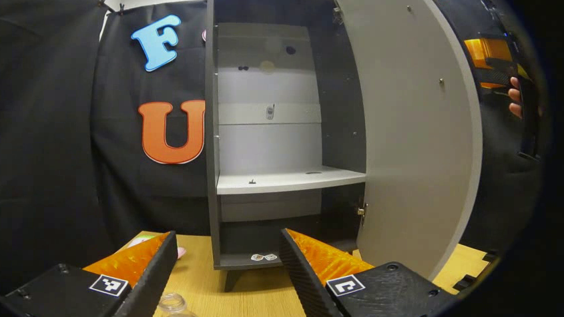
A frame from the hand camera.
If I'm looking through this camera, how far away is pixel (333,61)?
55.0 cm.
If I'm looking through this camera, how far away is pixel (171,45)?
74.4 cm.
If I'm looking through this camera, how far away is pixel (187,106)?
76.1 cm.
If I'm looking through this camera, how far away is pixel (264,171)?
67.7 cm.
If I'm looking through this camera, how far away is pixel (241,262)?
41.2 cm.
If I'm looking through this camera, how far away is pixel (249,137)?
64.7 cm.
